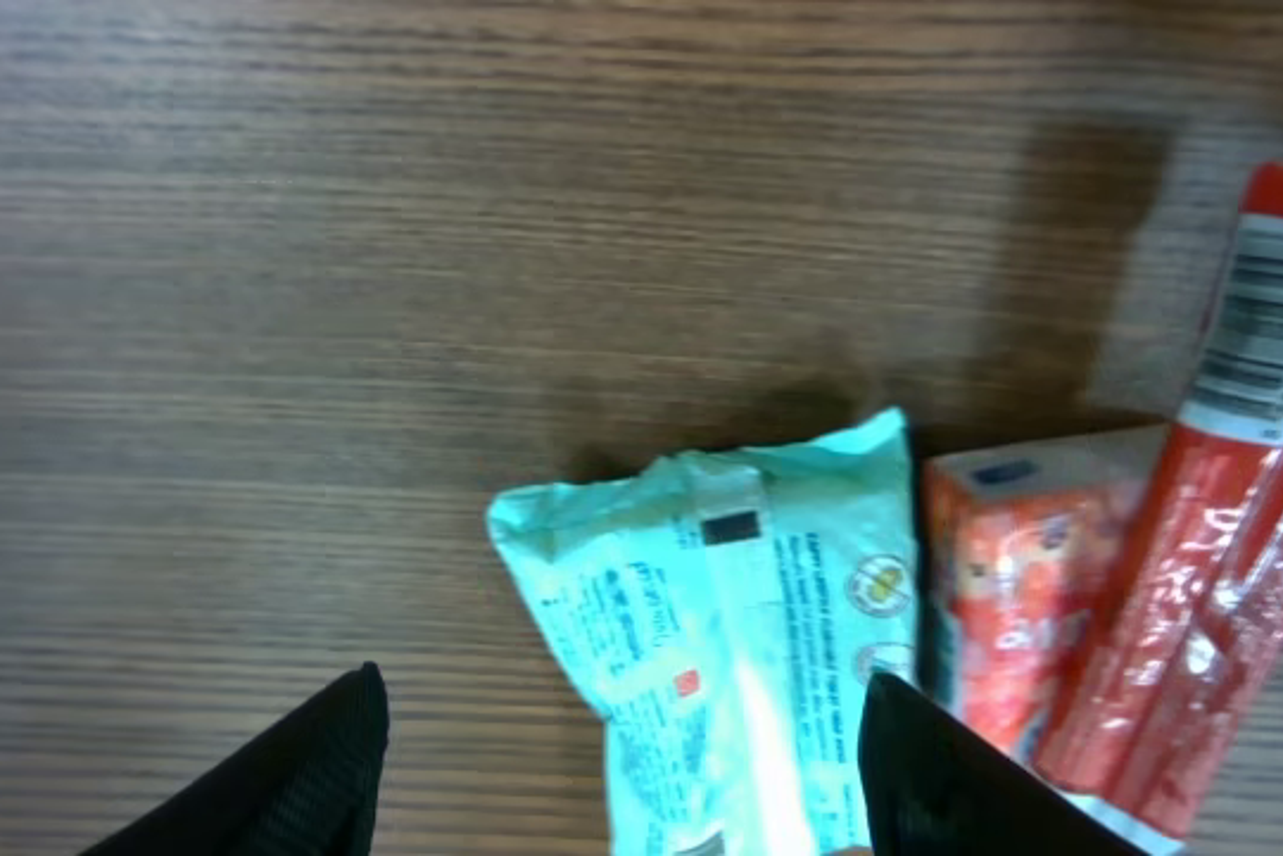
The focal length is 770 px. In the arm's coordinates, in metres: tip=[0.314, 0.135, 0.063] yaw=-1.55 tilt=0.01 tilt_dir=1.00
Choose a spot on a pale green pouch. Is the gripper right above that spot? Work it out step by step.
Pale green pouch: pixel (716, 571)
Where the gripper would land: (626, 507)
Error right in the image ≈ 0.017 m
Error up in the image ≈ -0.011 m
Image right, in the arm's axes = (cos(yaw), sin(yaw)) = (cos(-1.55), sin(-1.55)) = (0.021, -1.000)
Image up, in the arm's axes = (-sin(yaw), cos(yaw)) = (1.000, 0.021)
Move = error right · image right + error up · image up = 0.017 · (0.021, -1.000) + (-0.011) · (1.000, 0.021) = (-0.011, -0.017) m
Target = tip + move = (0.314, 0.135) + (-0.011, -0.017) = (0.303, 0.118) m
Distance to move = √((-0.011)² + (-0.017)²) = 0.02025 m
Lined up (within 0.02 m)? 0.02025 ≥ 0.02, so no
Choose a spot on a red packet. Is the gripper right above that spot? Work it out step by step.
Red packet: pixel (1277, 452)
Where the gripper would land: (626, 507)
Error right in the image ≈ 0.094 m
Error up in the image ≈ 0.023 m
Image right, in the arm's axes = (cos(yaw), sin(yaw)) = (cos(-1.55), sin(-1.55)) = (0.021, -1.000)
Image up, in the arm's axes = (-sin(yaw), cos(yaw)) = (1.000, 0.021)
Move = error right · image right + error up · image up = 0.094 · (0.021, -1.000) + 0.023 · (1.000, 0.021) = (0.025, -0.094) m
Target = tip + move = (0.314, 0.135) + (0.025, -0.094) = (0.339, 0.041) m
Distance to move = √(0.025² + (-0.094)²) = 0.097 m
Lined up (within 0.02 m)? 0.097 ≥ 0.02, so no
